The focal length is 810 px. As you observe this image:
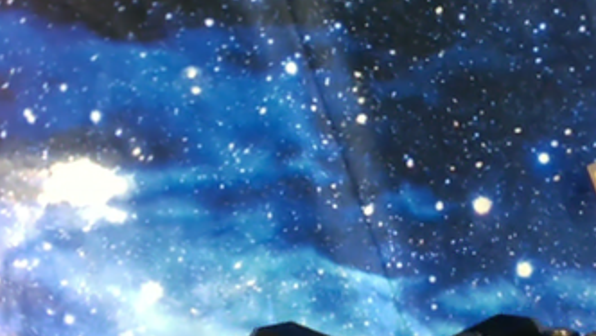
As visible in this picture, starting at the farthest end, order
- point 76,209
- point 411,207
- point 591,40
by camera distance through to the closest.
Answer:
point 76,209, point 411,207, point 591,40

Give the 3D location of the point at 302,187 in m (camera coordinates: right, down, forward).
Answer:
(0.002, 0.010, 0.404)

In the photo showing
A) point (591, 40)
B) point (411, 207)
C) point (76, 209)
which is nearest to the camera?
point (591, 40)

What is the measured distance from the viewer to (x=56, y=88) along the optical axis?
0.417 m

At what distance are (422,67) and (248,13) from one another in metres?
0.088

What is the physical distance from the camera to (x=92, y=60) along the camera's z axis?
0.412 meters

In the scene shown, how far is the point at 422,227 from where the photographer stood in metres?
0.398

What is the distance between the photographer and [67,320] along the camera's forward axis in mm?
435

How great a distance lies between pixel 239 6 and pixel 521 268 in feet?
0.616

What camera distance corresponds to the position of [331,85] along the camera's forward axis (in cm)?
39.2

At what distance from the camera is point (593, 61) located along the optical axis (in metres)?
0.371

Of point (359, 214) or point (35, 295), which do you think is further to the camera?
point (35, 295)

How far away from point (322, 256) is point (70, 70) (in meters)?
0.153

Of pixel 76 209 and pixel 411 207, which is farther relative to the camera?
pixel 76 209

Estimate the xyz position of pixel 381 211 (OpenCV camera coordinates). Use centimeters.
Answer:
(4.1, 2.1, 39.9)

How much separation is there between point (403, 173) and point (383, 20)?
2.96 inches

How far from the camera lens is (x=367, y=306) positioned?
40.8 centimetres

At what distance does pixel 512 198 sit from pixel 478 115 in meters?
0.044

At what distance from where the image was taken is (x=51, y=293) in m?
0.435

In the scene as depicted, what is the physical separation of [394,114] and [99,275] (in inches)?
6.68

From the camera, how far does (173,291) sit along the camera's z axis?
0.424 m

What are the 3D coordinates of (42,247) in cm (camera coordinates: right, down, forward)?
(-12.7, 3.9, 43.1)
